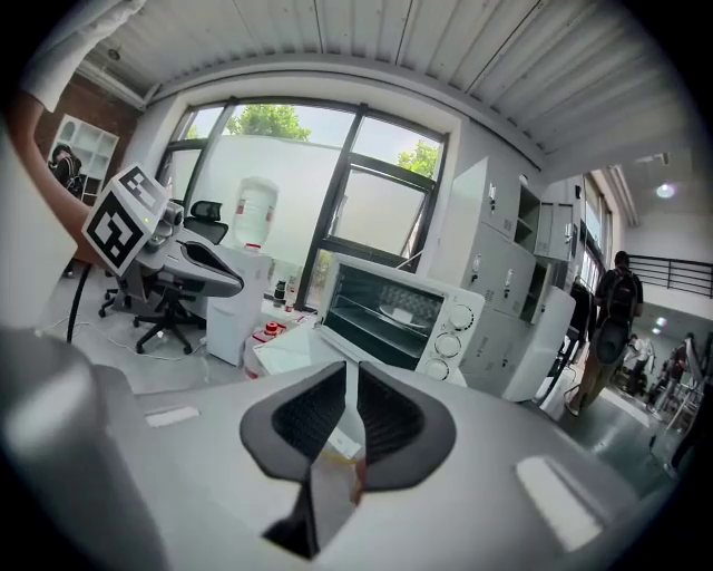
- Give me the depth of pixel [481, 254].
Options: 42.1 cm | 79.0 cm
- 79.0 cm
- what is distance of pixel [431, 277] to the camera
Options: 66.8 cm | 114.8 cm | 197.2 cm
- 114.8 cm
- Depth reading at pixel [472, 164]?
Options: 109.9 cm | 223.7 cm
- 109.9 cm
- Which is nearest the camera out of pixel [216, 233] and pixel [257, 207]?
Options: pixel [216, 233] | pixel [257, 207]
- pixel [257, 207]
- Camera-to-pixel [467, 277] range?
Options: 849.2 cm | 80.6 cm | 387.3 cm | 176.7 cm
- 80.6 cm
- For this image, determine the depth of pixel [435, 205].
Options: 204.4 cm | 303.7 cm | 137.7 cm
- 137.7 cm
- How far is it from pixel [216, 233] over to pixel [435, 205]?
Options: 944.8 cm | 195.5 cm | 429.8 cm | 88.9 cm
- 195.5 cm
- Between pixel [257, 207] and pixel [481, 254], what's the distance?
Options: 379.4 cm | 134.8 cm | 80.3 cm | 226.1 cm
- 134.8 cm
